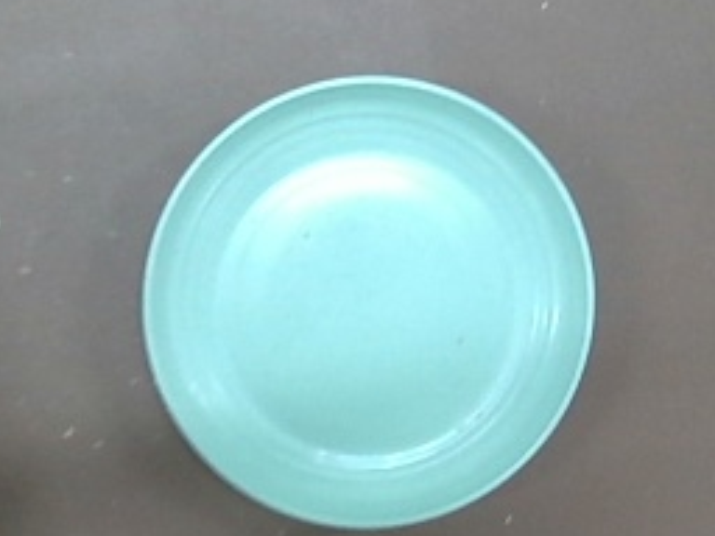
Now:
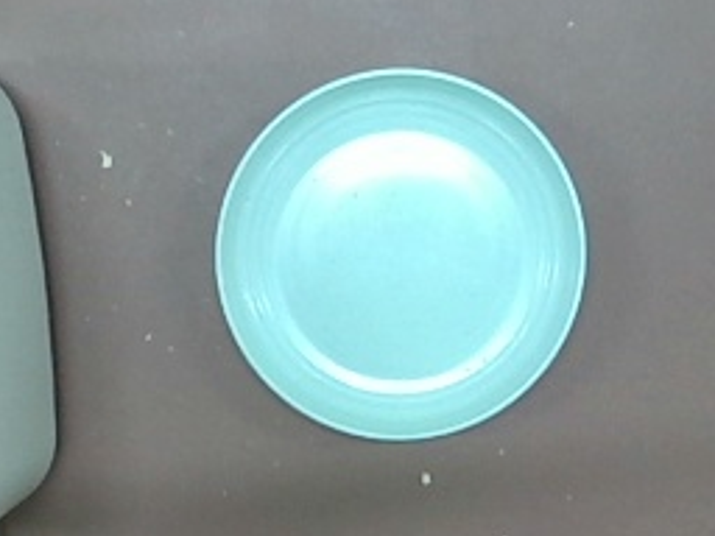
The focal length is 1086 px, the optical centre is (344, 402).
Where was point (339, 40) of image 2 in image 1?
[268, 46]
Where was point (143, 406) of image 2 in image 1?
[72, 516]
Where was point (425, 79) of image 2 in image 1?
[382, 87]
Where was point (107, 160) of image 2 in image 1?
out of view
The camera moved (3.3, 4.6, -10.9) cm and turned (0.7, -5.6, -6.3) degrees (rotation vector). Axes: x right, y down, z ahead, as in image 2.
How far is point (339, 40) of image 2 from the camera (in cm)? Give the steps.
Same point in image 1: (268, 46)
Lens distortion: small
Corrected for the turn = (268, 46) rotated by (-0.7, 5.6, 6.3) degrees = (413, 60)
Disparity in x = 413 − 339 = 74 px
Pixels from centre = 413 − 344 = 69 px
Depth = (focal length × move right − pixels from centre × move ahead) ÷ disparity = (1086 × 3.3 − 69 × (-10.9)) ÷ 74 = (3583.8 − (-752.1)) ÷ 74 = 4335.9 ÷ 74 = 58.6 cm
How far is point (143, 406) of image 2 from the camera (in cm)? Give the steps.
Same point in image 1: (72, 516)
Lens distortion: small
Corrected for the turn = (72, 516) rotated by (-0.7, 5.6, 6.3) degrees = (171, 503)
Disparity in y = 503 − 406 = 97 px
Pixels from centre = 503 − 402 = 101 px
Depth = (focal length × move down − pixels from centre × move ahead) ÷ disparity = (1086 × 4.6 − 101 × (-10.9)) ÷ 97 = (4995.6 − (-1100.9)) ÷ 97 = 6096.5 ÷ 97 = 62.9 cm
